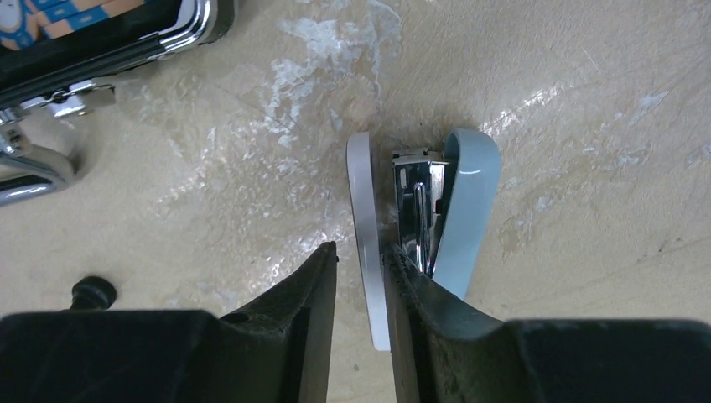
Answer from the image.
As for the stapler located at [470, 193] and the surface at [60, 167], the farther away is the surface at [60, 167].
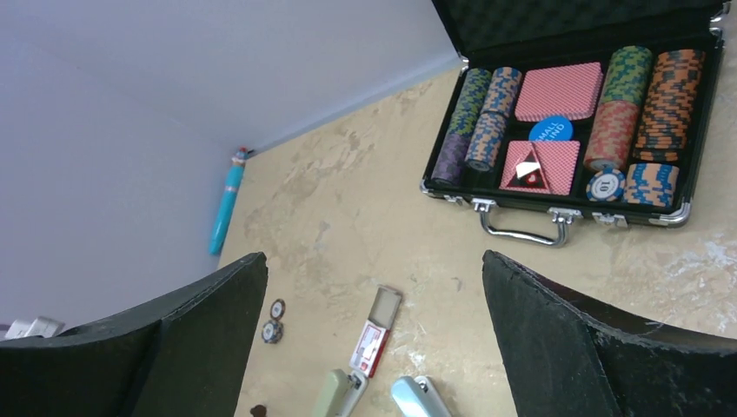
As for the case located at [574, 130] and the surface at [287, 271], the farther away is the surface at [287, 271].
